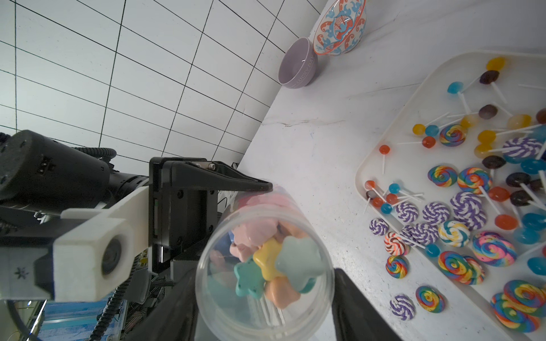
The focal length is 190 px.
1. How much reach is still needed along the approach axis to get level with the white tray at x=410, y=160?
190 mm
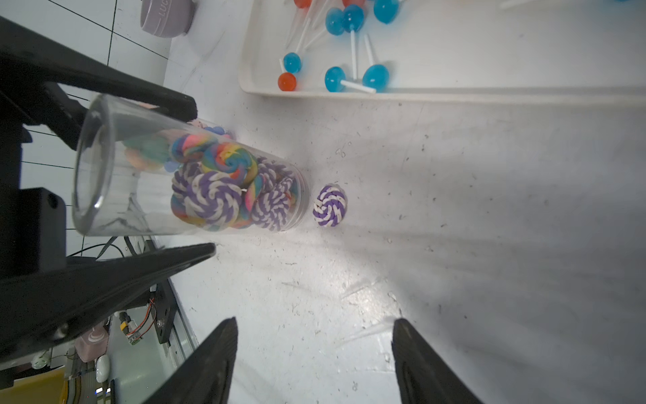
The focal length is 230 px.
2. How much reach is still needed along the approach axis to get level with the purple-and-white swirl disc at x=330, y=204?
74 mm
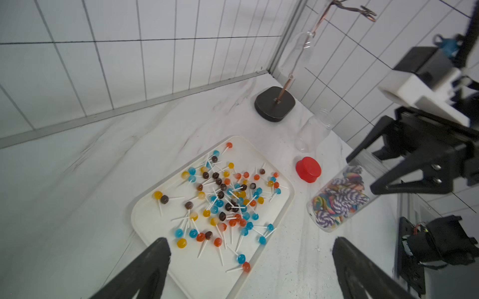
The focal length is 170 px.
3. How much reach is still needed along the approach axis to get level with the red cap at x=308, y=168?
334 mm
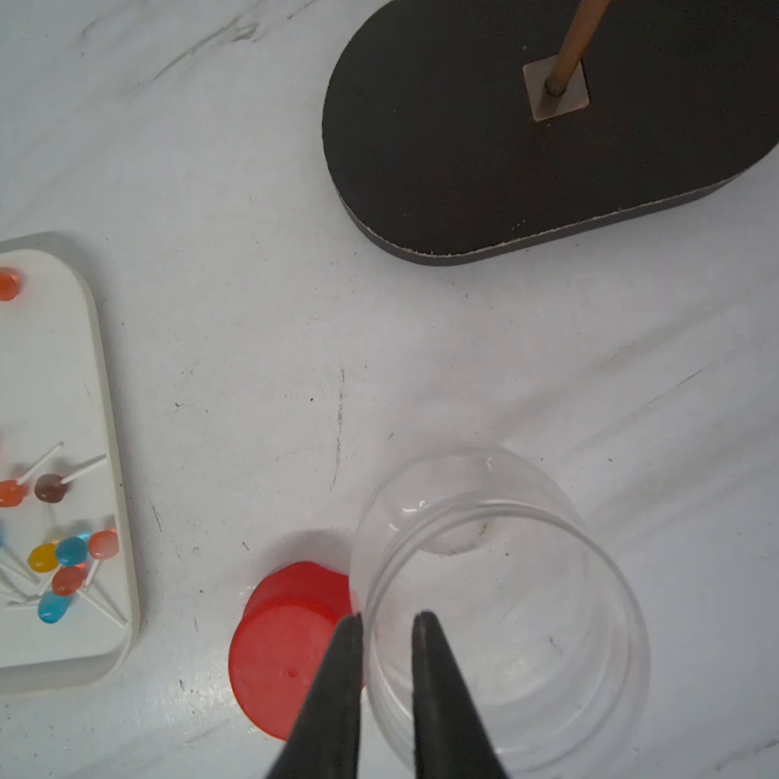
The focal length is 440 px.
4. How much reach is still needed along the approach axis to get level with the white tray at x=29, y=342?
165 mm
